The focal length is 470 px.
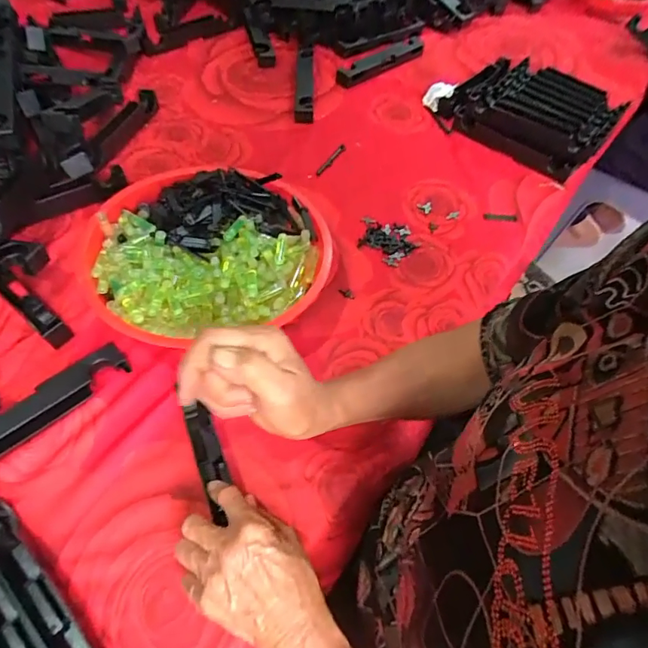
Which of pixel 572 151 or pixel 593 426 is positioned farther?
pixel 572 151

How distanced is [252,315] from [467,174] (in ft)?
1.430

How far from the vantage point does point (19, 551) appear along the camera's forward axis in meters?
0.377

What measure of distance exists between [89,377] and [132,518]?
0.141m

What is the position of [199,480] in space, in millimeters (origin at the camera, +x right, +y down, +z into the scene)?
(-111, 140, 420)

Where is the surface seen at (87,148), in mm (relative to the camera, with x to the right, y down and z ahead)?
(-306, -227, 611)

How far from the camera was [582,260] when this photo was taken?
1310mm

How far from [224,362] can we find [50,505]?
253mm

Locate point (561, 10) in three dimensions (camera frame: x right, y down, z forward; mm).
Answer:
(499, -659, 988)

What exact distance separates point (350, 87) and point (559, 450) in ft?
2.429

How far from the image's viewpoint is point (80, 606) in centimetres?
36.0

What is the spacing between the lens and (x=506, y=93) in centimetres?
78.3

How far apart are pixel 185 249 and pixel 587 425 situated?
396mm

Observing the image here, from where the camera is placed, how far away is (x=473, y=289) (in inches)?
23.10

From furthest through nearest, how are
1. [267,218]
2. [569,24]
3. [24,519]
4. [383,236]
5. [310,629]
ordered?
1. [569,24]
2. [383,236]
3. [267,218]
4. [24,519]
5. [310,629]

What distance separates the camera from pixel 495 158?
727mm

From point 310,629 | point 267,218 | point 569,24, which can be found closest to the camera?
point 310,629

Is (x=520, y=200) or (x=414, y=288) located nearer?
(x=414, y=288)

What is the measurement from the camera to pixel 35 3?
968 mm

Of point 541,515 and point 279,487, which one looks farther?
point 279,487

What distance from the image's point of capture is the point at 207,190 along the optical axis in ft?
1.706

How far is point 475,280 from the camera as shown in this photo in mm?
593

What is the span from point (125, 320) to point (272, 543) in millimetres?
246
